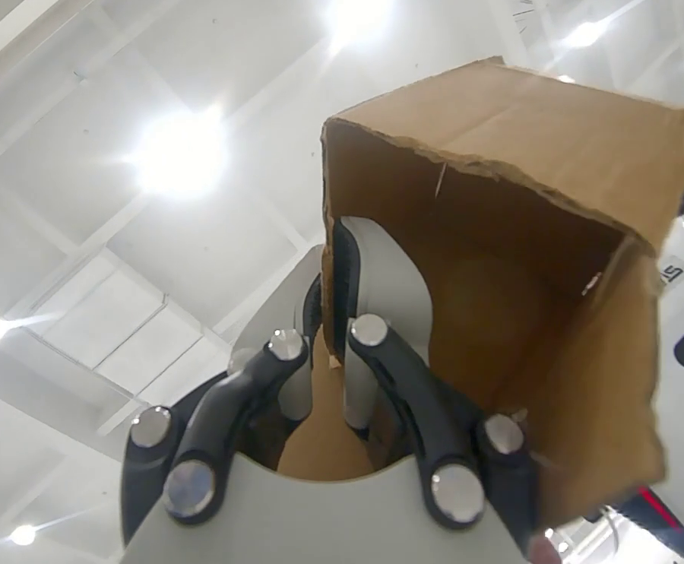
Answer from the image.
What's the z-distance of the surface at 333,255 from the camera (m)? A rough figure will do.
0.11 metres.
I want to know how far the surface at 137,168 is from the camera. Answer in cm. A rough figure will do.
350 centimetres.
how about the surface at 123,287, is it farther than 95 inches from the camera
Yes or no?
Yes.
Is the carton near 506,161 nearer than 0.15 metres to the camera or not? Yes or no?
Yes.
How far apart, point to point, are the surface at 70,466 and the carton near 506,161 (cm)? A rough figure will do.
644 centimetres.
